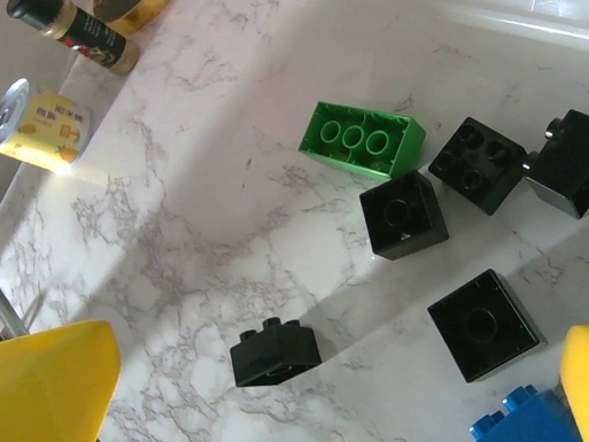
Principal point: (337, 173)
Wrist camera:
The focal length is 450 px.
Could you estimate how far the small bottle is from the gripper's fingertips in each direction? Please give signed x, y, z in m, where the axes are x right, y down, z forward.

-0.255, -0.179, 0.283

